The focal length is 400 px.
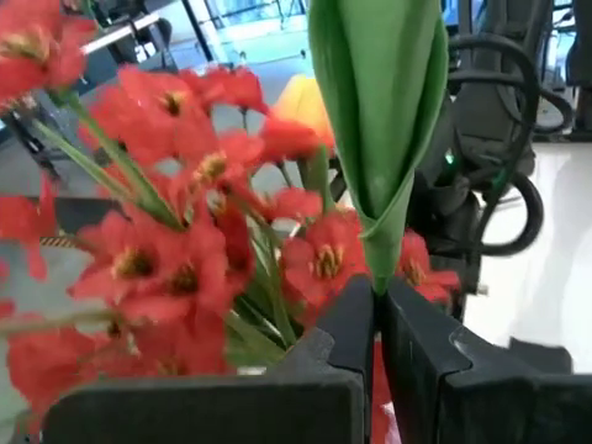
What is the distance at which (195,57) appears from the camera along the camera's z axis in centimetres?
434.5

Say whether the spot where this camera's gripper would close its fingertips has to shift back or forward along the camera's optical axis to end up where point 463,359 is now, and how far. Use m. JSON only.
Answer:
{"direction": "back", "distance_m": 0.048}

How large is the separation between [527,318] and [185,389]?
1.422 feet

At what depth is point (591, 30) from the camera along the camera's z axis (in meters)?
0.453

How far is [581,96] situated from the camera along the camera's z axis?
1.772ft

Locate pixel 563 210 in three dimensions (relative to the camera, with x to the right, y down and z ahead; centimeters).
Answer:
(34.1, -1.5, 47.6)

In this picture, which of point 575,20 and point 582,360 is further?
point 575,20

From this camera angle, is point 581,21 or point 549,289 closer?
point 549,289

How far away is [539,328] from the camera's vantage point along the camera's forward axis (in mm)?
371

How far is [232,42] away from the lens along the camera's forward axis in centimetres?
464.6

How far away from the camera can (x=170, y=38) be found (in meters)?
3.752

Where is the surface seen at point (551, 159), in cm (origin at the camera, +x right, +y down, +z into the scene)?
(38.0, -9.3, 55.5)

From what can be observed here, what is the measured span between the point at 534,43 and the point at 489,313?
0.262m

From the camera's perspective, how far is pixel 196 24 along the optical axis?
428.3 centimetres

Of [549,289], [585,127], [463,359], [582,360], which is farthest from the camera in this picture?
[585,127]

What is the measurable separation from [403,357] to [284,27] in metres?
5.176

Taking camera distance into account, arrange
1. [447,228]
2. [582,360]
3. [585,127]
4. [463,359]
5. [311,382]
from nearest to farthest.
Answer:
[311,382]
[463,359]
[447,228]
[582,360]
[585,127]

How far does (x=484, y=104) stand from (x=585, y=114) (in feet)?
1.268

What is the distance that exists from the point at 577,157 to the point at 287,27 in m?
4.792

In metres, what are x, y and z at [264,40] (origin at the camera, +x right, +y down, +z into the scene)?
(-0.356, -2.120, 4.729)

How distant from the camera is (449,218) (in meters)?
0.255

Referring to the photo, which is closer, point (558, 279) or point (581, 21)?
point (558, 279)

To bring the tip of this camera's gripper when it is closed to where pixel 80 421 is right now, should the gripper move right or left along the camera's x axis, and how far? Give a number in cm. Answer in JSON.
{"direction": "left", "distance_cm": 4.2}

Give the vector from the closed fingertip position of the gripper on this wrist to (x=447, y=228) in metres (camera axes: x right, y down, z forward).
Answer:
(0.080, -0.016, 0.152)

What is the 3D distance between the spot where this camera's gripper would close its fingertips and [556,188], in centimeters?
52.5

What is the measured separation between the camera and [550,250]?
17.13 inches
